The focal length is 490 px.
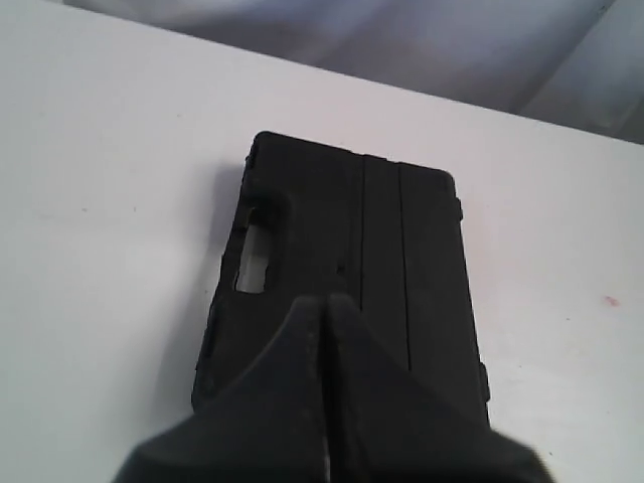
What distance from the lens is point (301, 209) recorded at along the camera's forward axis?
43.8 centimetres

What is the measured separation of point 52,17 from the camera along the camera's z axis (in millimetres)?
600

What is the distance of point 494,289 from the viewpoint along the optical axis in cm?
50.9

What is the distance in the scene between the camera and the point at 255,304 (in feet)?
1.217

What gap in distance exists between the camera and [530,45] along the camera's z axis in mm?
834

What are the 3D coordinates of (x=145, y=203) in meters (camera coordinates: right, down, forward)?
(-0.167, -0.015, 0.475)

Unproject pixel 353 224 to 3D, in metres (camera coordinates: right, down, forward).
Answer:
(0.030, 0.005, 0.441)

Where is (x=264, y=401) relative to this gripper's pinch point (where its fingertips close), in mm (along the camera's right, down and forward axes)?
(-10, -6, -49)

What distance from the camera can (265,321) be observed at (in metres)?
0.364

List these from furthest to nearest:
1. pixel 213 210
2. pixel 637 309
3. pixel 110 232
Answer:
pixel 637 309
pixel 213 210
pixel 110 232

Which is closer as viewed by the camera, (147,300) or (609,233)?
(147,300)

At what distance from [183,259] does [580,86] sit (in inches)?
30.07

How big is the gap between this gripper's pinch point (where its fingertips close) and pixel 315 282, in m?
0.276

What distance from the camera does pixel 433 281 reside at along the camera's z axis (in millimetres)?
424

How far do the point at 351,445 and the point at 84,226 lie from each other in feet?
1.442

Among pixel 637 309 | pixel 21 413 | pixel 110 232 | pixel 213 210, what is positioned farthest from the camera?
pixel 637 309

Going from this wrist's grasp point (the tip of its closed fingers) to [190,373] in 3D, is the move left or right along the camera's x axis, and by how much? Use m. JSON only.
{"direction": "left", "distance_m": 0.103}

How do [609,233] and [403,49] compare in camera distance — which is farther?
[403,49]

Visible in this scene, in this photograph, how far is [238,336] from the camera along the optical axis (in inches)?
13.84

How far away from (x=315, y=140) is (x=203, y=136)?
0.128m

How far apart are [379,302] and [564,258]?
277 mm

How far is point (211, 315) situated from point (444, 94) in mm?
698

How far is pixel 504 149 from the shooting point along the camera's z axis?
65.1cm

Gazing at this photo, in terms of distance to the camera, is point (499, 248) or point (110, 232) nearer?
point (110, 232)

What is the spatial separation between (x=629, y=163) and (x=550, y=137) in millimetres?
117

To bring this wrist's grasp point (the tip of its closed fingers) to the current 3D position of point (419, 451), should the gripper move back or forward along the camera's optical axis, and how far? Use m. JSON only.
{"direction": "back", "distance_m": 0.064}

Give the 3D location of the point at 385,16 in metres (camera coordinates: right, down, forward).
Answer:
(0.105, -0.325, 0.800)
